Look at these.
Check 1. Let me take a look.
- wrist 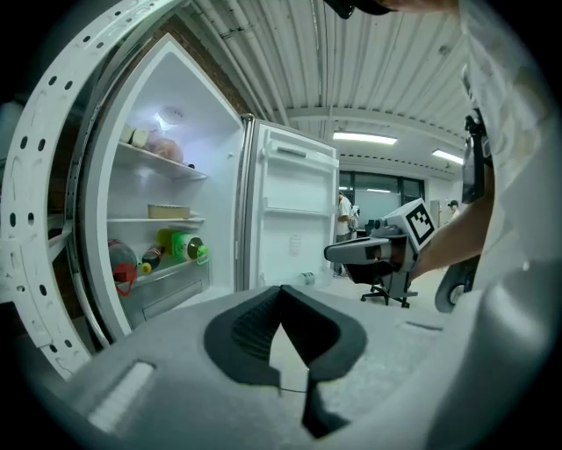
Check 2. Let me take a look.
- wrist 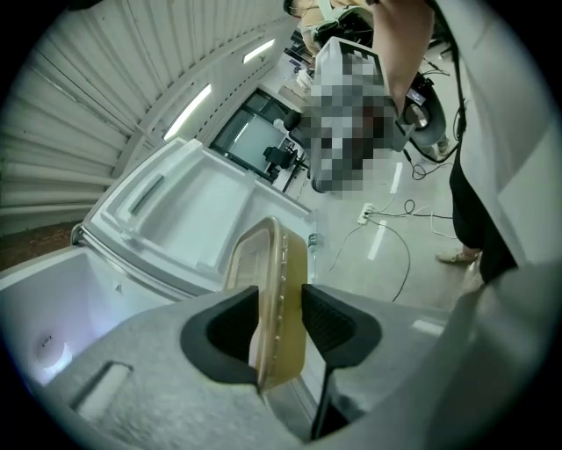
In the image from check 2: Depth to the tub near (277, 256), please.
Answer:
4.6in
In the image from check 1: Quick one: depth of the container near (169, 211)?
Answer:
15.5in
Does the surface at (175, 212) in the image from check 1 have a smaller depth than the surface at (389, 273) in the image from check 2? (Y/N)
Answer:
Y
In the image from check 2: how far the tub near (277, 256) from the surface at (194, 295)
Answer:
11.5in
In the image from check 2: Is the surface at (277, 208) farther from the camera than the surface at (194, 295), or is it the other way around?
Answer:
the surface at (277, 208)
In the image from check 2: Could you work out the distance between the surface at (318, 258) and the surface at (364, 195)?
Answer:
49.8in
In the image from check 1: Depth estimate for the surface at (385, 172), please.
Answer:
124.7in
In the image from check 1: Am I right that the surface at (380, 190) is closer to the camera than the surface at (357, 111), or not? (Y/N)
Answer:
N
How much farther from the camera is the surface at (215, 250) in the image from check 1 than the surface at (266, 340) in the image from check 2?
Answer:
18.3in
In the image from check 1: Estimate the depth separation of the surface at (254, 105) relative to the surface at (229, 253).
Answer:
34.2in
